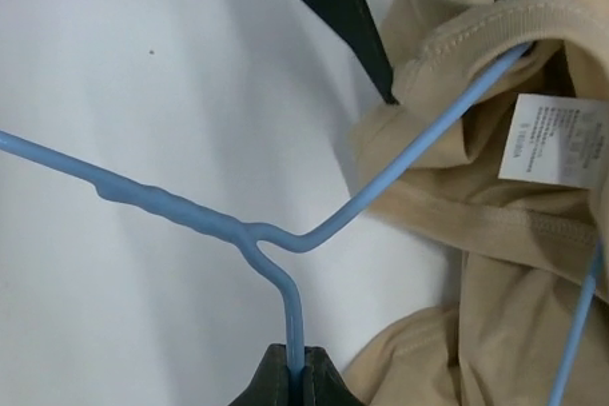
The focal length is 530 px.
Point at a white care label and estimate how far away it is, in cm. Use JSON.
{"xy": [561, 138], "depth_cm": 18.0}
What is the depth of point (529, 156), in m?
0.185
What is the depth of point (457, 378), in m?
0.234
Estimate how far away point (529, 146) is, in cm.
18.4
